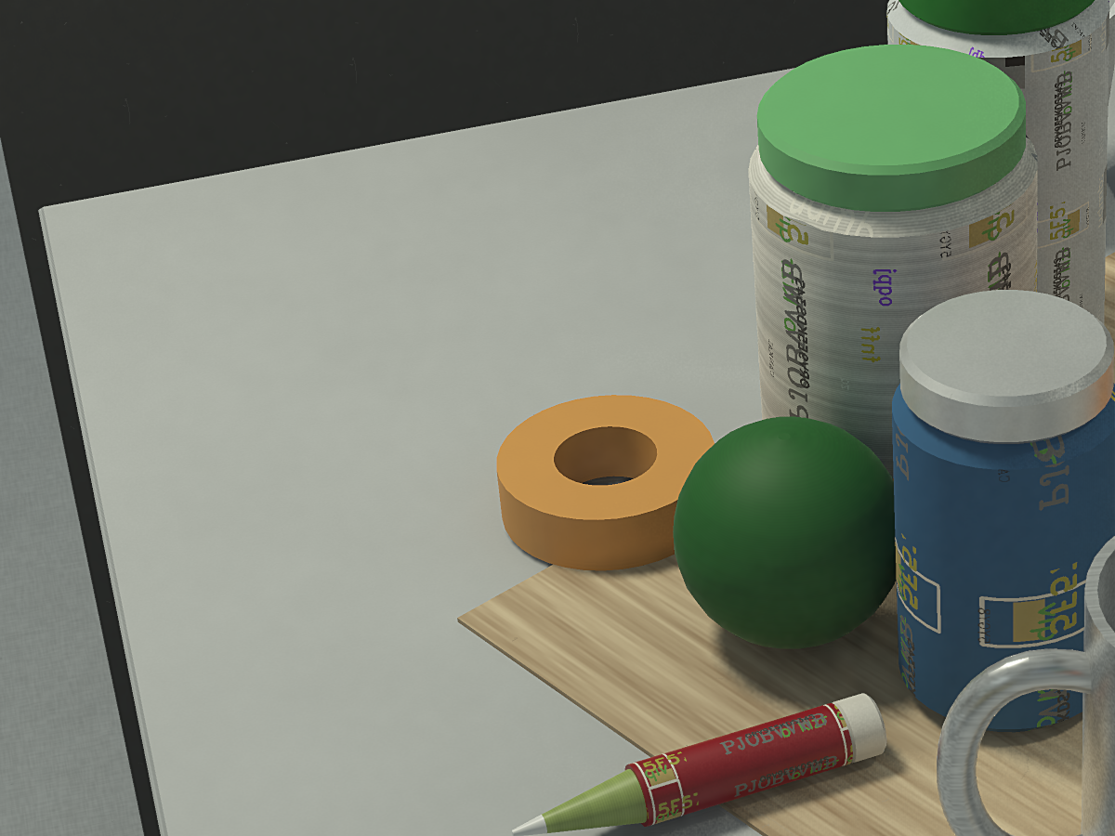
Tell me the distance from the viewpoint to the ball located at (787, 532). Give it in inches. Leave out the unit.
34.0
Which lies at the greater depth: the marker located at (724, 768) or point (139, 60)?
point (139, 60)
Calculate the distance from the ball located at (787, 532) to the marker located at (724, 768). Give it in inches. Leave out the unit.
2.7
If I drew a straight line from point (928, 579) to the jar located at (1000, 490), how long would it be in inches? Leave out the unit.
1.6
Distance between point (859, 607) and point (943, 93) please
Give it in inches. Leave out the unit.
5.9
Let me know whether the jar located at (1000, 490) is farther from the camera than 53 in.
No.
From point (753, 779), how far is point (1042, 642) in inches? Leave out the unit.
3.4
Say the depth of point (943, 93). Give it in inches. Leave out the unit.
35.3
